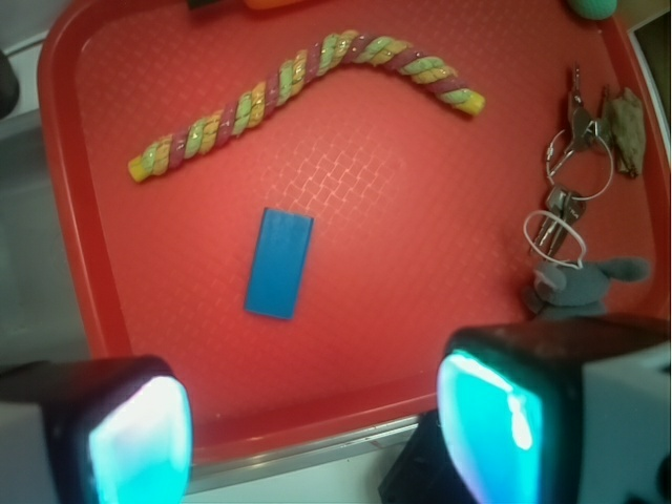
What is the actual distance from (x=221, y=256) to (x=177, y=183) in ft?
0.168

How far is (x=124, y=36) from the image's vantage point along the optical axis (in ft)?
0.658

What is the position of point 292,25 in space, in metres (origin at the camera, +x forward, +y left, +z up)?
(0.207, 0.017, 0.143)

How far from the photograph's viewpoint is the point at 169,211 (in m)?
0.207

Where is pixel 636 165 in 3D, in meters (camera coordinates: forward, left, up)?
(0.221, -0.223, 0.064)

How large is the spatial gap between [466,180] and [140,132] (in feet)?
0.671

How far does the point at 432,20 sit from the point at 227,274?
208mm

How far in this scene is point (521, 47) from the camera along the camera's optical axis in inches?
8.63

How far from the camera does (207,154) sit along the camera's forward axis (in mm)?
207

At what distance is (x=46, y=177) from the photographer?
0.202 metres

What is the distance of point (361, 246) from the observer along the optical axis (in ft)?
0.709

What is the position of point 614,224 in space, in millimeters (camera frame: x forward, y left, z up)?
(228, -208, 23)

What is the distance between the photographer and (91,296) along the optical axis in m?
0.192

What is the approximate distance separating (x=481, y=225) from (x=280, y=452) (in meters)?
0.193

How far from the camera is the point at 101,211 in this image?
0.203m

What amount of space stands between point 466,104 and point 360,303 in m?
0.139

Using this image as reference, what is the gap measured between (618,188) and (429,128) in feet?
0.480

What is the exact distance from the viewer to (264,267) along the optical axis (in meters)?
0.199
